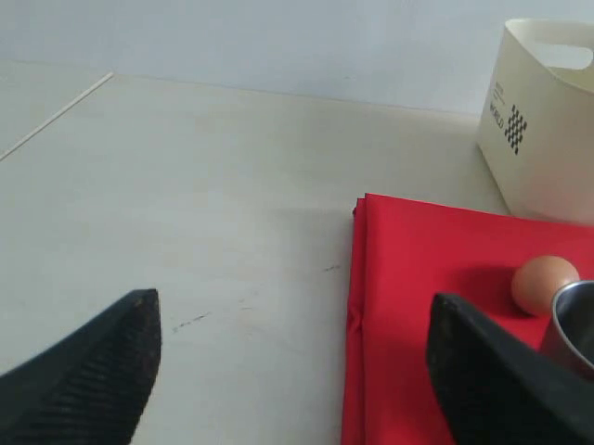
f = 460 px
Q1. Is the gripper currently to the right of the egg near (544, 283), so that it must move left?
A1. No.

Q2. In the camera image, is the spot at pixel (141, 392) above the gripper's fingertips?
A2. No.

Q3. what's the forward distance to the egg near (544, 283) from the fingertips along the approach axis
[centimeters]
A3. Around 17.6 centimeters to go.

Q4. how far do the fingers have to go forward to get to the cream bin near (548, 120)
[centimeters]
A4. Still 28.6 centimeters.

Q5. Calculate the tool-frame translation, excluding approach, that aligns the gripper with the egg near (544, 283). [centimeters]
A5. You'd move 16.9 centimeters right and 9.1 centimeters down.

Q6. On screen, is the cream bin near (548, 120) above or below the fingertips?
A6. In the shot, the cream bin near (548, 120) is above the fingertips.

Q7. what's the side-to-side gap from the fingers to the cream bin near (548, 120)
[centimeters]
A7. Probably 21.1 centimeters right.

